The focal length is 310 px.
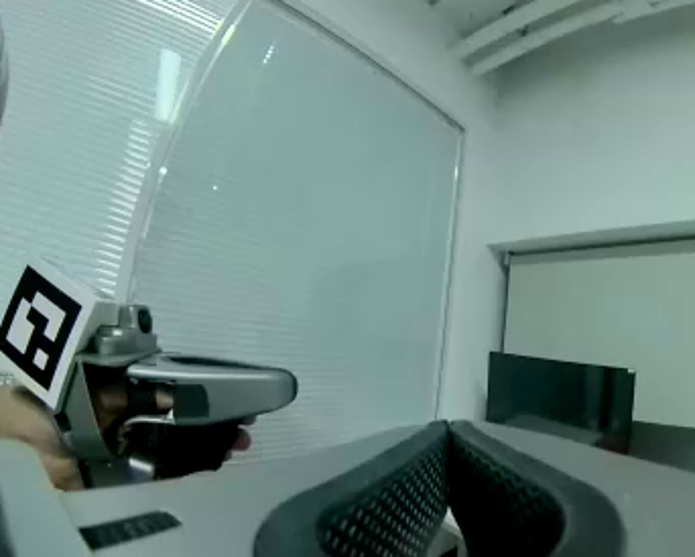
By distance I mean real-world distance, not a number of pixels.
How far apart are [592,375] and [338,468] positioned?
116.1 centimetres

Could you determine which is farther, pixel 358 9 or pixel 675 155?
pixel 358 9

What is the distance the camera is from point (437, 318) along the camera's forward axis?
1.40m

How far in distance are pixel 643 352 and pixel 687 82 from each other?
1326mm

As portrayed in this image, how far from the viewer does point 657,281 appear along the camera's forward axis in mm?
878

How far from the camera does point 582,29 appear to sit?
1205 mm

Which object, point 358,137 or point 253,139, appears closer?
point 253,139

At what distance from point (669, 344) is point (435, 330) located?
1.07m

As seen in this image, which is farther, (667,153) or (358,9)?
(358,9)

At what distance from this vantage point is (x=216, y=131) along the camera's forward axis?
965mm

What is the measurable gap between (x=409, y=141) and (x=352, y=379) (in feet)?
3.51

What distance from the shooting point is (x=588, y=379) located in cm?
83.4

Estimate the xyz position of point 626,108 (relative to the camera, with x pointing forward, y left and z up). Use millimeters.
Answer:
(959, -1311, 863)

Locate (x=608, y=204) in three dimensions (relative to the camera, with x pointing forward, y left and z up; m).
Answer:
(1.012, -1.144, 0.340)

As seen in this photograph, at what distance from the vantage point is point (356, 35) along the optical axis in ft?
3.90

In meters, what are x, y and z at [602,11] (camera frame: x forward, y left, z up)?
(0.835, -1.130, 1.343)

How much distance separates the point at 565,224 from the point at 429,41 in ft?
4.07

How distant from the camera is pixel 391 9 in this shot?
1.26m

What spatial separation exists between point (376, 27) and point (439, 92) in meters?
0.46

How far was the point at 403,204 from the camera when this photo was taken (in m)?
1.30

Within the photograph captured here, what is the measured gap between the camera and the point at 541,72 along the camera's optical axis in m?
1.46
